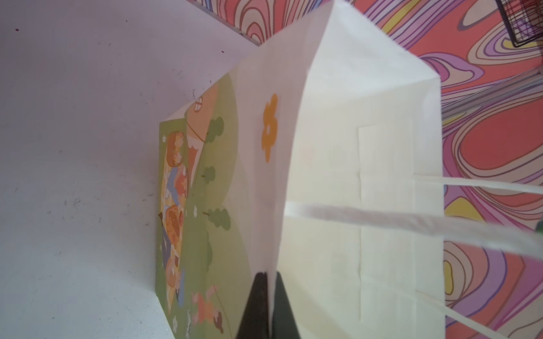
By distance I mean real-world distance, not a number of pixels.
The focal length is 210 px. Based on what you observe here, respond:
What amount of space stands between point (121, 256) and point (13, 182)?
0.441 feet

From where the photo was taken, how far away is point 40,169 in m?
0.241

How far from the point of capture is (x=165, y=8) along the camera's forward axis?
402mm

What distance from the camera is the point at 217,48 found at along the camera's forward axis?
45.5 cm

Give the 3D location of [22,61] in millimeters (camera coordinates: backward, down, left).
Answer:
(-255, -126, 313)

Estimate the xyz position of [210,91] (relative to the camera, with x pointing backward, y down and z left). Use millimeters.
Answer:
(-137, -47, 40)

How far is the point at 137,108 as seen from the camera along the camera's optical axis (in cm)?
32.3

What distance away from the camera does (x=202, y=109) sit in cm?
14.5

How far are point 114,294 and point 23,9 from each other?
36.7 cm

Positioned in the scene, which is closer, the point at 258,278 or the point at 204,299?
the point at 258,278

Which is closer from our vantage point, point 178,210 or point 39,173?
point 178,210

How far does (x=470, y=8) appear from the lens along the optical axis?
1.684ft

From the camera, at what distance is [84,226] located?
25.1 centimetres

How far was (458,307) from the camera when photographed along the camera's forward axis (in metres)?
0.689

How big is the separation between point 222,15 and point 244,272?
0.576 m

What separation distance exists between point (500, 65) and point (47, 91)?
1061 mm

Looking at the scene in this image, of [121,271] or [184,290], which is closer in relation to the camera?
[184,290]
